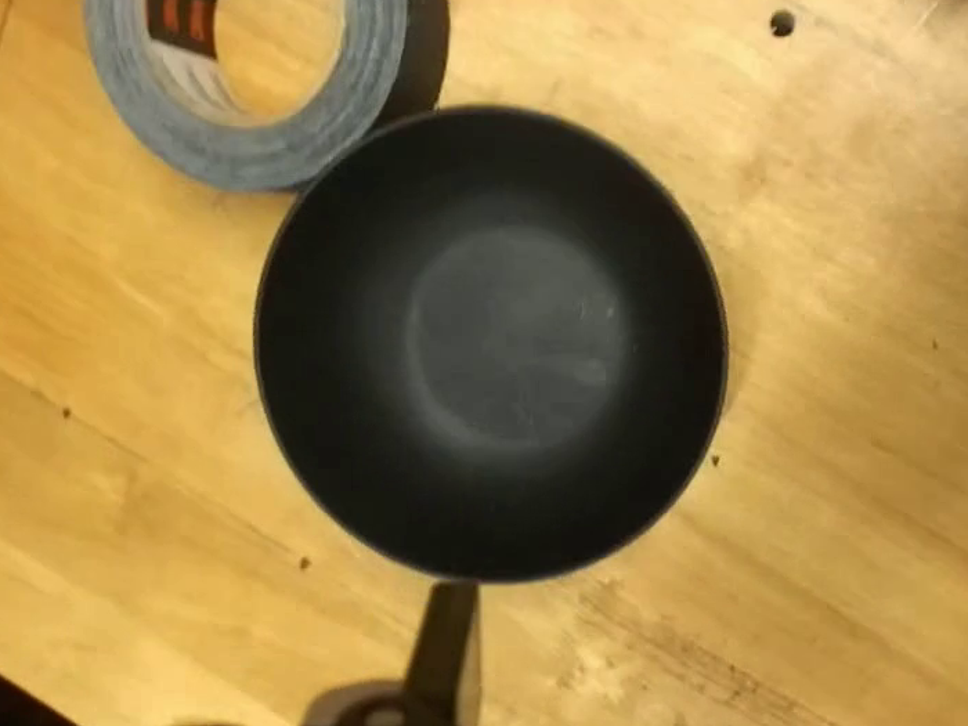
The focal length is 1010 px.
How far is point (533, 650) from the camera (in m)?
0.46
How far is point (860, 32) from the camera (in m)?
0.37
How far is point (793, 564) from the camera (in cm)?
42.0
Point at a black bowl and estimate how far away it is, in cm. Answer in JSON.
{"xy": [491, 340], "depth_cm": 41.6}
